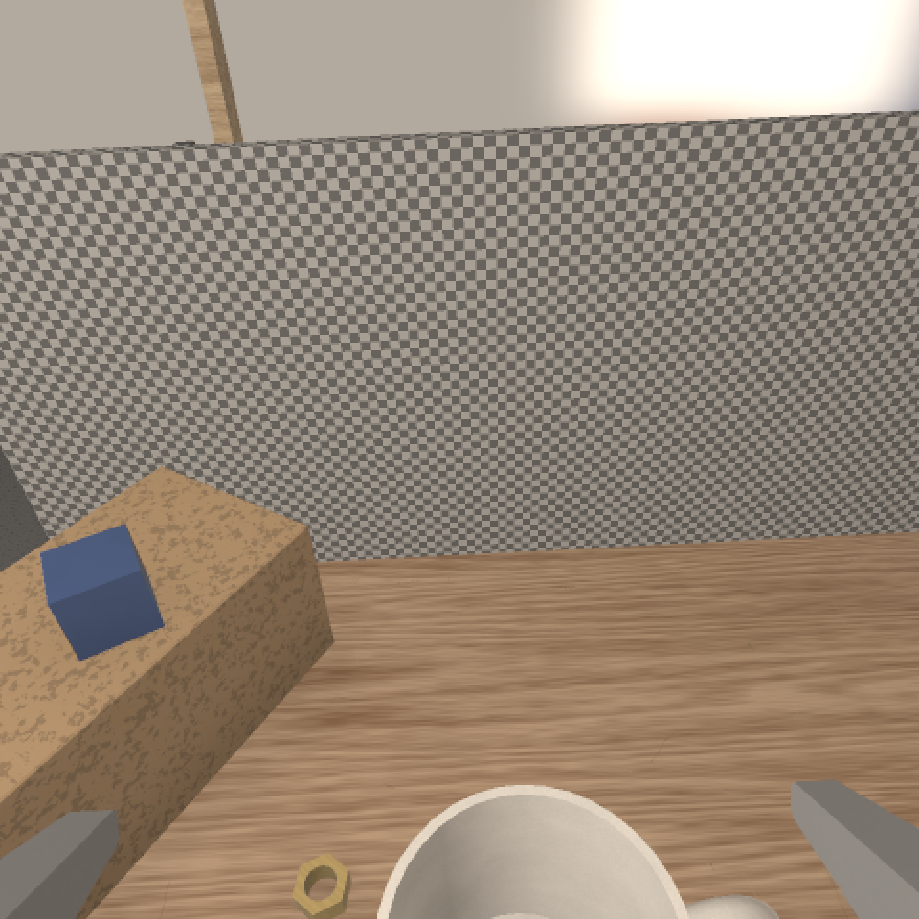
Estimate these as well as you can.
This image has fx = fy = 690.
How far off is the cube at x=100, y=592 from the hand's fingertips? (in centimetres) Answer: 19.5cm
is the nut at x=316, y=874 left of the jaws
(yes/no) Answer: yes
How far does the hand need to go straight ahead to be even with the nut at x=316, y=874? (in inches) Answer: 6.0in
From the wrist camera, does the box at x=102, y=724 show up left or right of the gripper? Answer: left
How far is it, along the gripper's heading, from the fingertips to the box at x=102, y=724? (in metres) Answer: 0.137m
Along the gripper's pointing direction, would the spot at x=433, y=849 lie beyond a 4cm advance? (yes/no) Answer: yes
